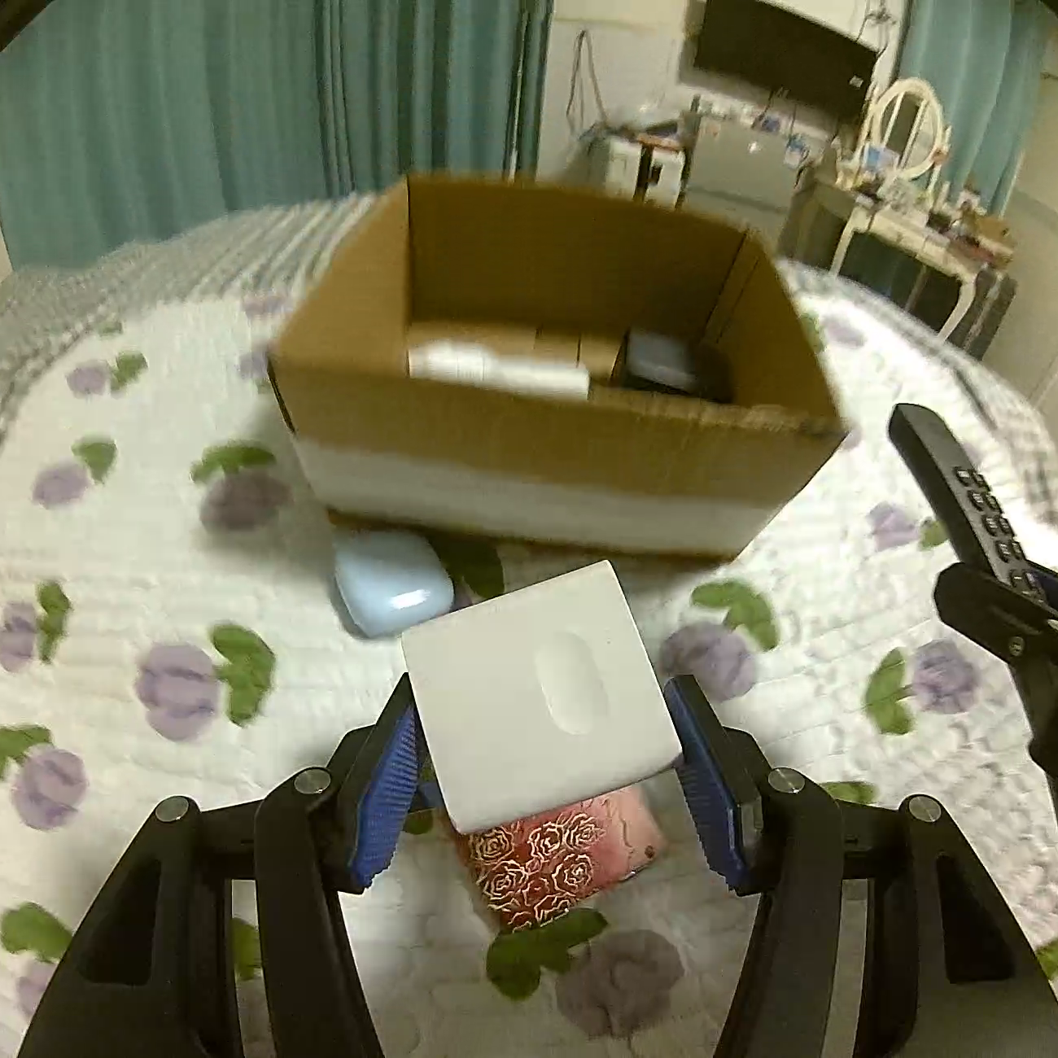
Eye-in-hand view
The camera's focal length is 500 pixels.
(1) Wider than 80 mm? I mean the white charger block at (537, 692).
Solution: No.
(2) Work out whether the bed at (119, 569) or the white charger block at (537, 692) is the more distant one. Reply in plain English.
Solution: The bed is deeper.
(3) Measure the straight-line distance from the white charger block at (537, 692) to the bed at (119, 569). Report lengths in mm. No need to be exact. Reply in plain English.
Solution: They're about 235 mm apart.
